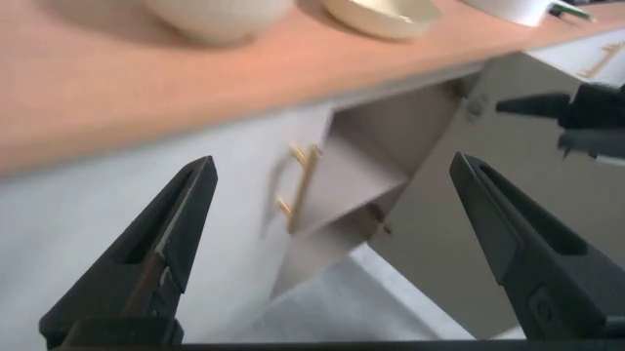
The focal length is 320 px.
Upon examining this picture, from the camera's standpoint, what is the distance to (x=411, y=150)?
74.8 centimetres

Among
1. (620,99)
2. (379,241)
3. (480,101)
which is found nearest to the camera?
(620,99)

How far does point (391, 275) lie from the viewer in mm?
1137

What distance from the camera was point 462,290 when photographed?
2.654ft

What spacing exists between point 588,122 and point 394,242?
24.22 inches

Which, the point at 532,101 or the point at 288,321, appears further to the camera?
the point at 288,321

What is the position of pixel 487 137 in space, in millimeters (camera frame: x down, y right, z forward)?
(-83, 353, 634)

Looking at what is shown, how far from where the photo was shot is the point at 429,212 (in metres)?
0.779

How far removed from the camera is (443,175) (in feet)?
2.352

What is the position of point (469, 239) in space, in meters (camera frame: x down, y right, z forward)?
(0.140, 0.367, 0.739)

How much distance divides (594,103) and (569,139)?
11.9cm

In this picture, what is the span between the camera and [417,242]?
0.835 m

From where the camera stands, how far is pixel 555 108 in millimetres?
345

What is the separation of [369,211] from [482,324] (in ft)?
1.333

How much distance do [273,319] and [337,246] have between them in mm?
291

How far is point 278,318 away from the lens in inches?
37.46

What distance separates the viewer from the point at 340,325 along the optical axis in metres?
0.989

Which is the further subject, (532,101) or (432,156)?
(432,156)

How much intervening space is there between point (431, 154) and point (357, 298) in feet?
1.893

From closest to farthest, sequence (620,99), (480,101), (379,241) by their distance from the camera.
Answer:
(620,99), (480,101), (379,241)

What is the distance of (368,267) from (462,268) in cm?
40.0

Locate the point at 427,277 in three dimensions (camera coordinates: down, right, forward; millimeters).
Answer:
(267, 314, 864)

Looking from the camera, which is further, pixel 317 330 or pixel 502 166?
pixel 317 330
